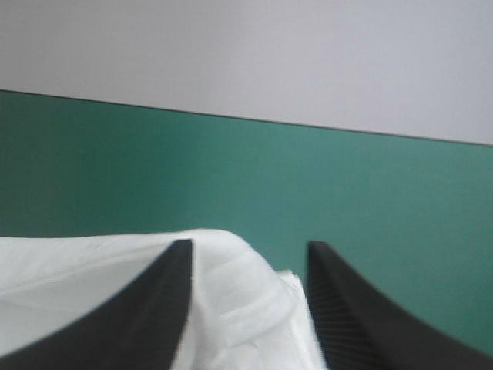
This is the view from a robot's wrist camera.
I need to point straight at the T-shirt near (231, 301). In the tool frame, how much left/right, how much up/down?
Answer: The gripper should go 0.014 m left and 0.142 m down.
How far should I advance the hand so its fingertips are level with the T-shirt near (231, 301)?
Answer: 0.152 m ahead.
